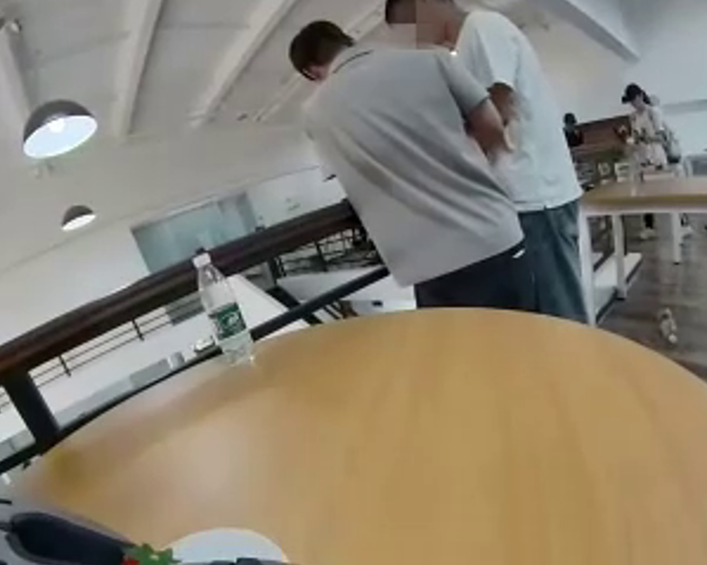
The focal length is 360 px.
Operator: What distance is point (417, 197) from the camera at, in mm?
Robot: About 978 millimeters.
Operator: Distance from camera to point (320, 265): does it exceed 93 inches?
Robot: yes
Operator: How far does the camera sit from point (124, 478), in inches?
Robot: Approximately 13.8 inches.
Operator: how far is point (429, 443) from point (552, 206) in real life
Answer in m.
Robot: My estimate is 1.007 meters.
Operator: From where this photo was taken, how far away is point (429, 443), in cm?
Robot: That's 32.1 centimeters.
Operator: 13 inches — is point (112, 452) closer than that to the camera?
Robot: no
